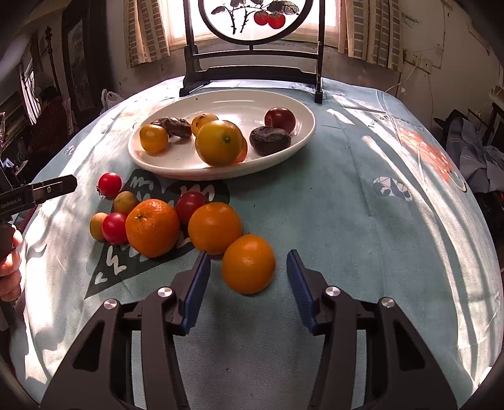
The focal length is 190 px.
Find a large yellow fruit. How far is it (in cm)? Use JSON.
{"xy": [219, 143], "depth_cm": 13.1}
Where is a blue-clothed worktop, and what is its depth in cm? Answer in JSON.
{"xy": [362, 221], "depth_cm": 15.5}
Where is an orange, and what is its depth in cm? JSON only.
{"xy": [249, 263], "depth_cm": 11.0}
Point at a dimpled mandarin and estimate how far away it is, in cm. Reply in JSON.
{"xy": [152, 228], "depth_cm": 12.4}
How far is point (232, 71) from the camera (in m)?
0.42
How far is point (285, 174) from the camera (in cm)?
20.0
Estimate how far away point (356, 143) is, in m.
0.22
